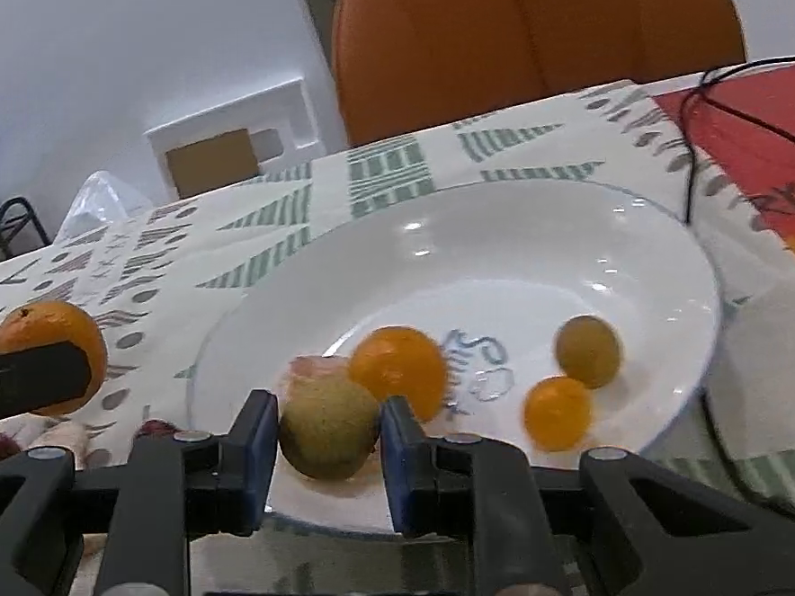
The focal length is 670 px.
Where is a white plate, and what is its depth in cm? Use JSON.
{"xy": [486, 268], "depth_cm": 30.9}
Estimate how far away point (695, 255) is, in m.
0.224
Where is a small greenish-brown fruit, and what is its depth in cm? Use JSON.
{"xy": [332, 418], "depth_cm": 12.6}
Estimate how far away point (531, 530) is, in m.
0.070
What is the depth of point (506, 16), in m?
0.724
